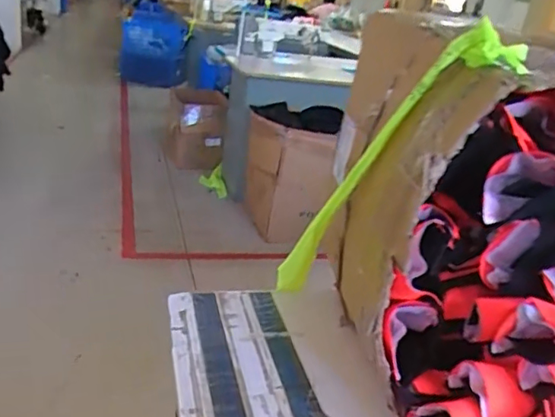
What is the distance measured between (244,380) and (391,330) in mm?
207

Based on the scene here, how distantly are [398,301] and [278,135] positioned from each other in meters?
1.963

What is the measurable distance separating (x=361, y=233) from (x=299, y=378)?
20.5cm

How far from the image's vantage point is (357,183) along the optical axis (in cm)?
71.5

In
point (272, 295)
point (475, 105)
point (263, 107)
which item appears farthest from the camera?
point (263, 107)

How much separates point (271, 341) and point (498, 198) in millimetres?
375

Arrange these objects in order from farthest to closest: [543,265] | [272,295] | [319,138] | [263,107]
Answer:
[263,107] > [319,138] > [272,295] > [543,265]

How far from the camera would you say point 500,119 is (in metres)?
0.647

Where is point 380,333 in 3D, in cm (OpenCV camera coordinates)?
(11.1, 13.5, 59.3)

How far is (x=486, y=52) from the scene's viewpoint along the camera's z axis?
535 millimetres

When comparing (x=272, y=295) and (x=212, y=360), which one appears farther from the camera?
(x=272, y=295)

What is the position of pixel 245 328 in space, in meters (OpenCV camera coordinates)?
(-0.048, 0.178, 0.816)

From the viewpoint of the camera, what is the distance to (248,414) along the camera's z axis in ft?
2.146

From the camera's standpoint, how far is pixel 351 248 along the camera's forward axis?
2.462 feet

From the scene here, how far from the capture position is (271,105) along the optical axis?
287.2 cm

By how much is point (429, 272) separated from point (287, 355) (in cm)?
26.8

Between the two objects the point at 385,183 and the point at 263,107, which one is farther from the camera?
the point at 263,107

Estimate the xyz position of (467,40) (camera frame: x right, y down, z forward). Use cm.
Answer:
(19.6, -17.4, 57.0)

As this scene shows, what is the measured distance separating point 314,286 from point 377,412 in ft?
0.916

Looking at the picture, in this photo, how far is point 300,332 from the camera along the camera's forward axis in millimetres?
812

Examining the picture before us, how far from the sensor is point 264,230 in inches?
110.04

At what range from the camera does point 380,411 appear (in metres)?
0.664

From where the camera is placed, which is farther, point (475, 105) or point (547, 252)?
point (547, 252)
